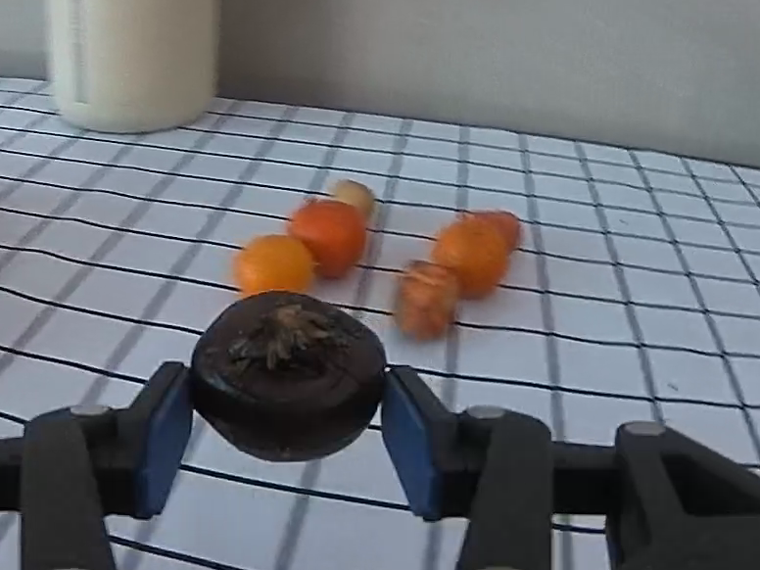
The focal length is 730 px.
The camera sees the dried calyx at (285, 338) at a depth of 14 cm.
The real-world length of the dried calyx at (285, 338) comes to approximately 2 cm.
